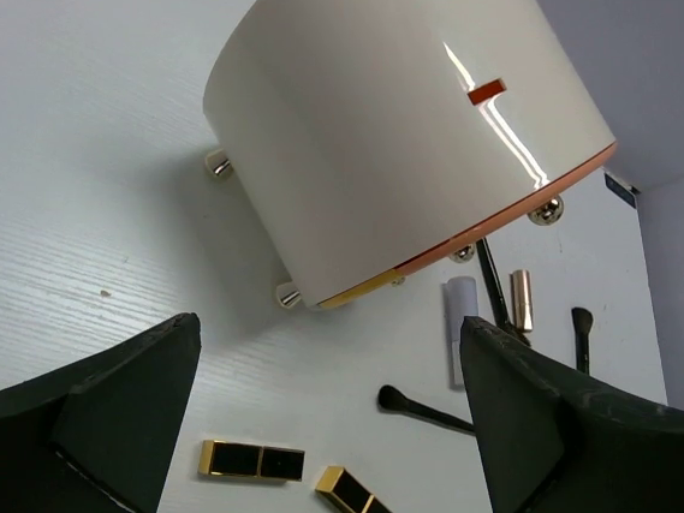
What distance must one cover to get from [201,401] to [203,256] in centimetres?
11.5

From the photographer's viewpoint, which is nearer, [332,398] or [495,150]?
[495,150]

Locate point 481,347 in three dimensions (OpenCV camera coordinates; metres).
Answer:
(0.037, 0.024, 0.124)

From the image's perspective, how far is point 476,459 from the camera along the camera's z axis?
0.485 meters

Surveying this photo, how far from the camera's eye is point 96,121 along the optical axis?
14.50 inches

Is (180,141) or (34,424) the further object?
(180,141)

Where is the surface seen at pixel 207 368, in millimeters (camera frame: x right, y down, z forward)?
(-103, 86, 359)

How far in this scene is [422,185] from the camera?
0.792 ft

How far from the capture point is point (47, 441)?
75 millimetres

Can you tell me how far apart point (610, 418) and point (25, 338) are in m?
0.337

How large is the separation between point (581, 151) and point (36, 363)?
35.1cm

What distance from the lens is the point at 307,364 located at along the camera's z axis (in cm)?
40.7

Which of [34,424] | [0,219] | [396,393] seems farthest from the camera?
[396,393]

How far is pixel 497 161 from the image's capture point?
0.236m

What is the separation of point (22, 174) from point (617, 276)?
830 millimetres

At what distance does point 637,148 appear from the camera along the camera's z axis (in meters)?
0.868

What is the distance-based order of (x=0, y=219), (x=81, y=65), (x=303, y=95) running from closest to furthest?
1. (x=303, y=95)
2. (x=0, y=219)
3. (x=81, y=65)

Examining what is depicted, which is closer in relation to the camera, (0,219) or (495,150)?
(495,150)

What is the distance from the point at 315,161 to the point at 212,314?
169 mm

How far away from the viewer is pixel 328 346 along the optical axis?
425mm

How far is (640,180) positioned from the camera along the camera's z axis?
0.950 meters

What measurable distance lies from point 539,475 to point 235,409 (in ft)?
1.015

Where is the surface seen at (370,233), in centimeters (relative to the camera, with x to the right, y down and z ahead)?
(1.6, -1.2, 26.1)
